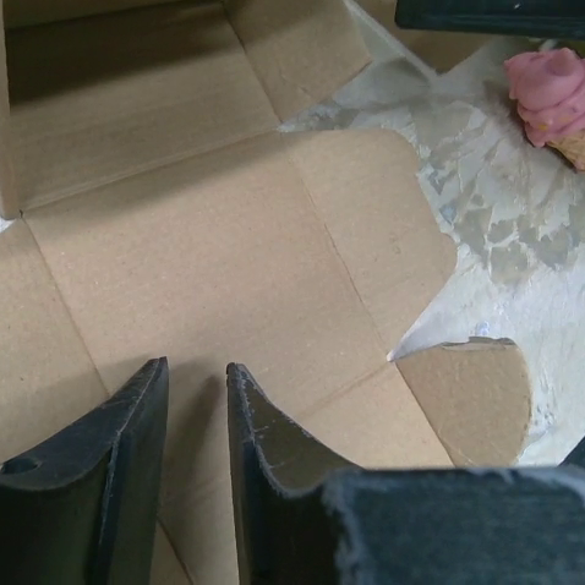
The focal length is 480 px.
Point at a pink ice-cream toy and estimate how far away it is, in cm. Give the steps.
Position in the image: (559, 88)
Endpoints: (555, 50), (555, 148)
Size in pixels = 148 - 50 = 98 px
Real size ≈ 4.7 cm
Depth = focal length · real size / size in pixels = 480 · 4.7 / 98 = 23.0 cm
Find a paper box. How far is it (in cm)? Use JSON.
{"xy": [200, 236], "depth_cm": 16.7}
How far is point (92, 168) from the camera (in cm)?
15.8
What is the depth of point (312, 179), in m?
0.190
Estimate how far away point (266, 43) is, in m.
0.183
